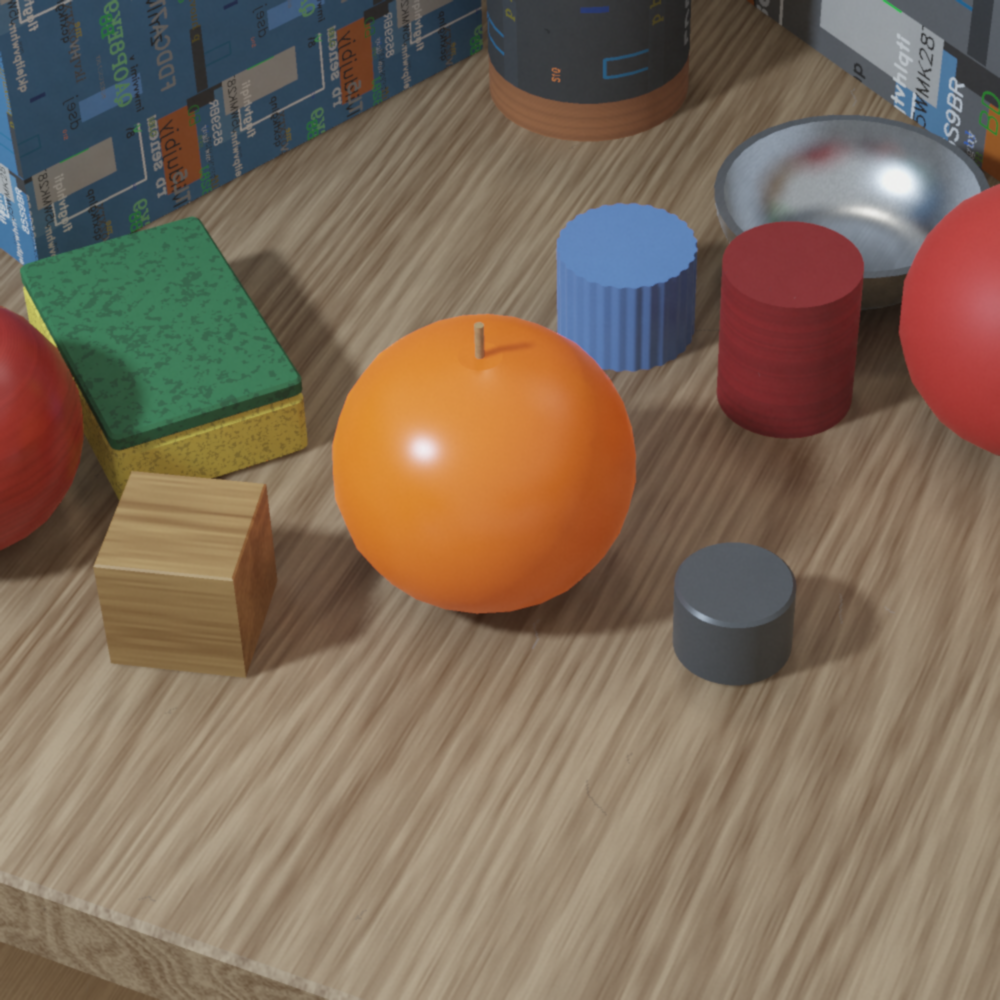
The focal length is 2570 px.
The point at 298,129 vs the cylinder at 788,328: is the first one nearer the camera? Answer: no
Distance of the sponge at 167,355 from the lens? Answer: 0.735 m
Depth estimate for the bowl at 850,188, please. Answer: 0.818 m
Where along the depth axis is the point at 241,357, counting from the camera? Answer: 0.734 m
Let me know the depth of the point at 850,164. Answer: 0.818 m
